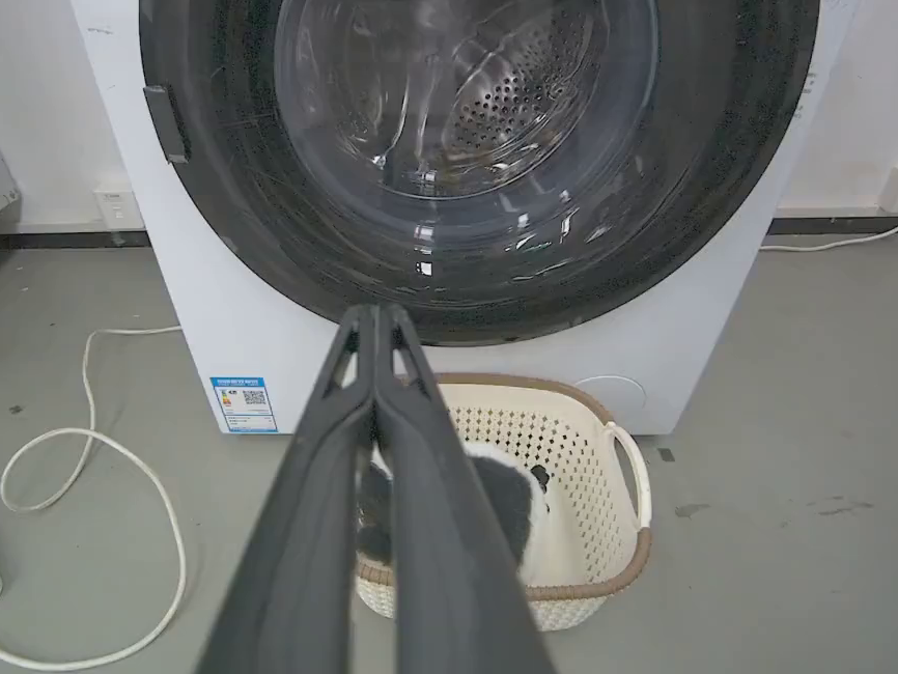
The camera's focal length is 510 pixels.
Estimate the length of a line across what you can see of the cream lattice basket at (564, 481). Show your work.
Physical span ≈ 23.7 cm
Endpoints: (522, 377), (611, 594)
Span in pixels = sqrt((611 - 522)^2 + (594 - 377)^2) = 235 px
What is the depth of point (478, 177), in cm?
49.1
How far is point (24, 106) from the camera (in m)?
1.010
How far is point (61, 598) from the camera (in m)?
0.563
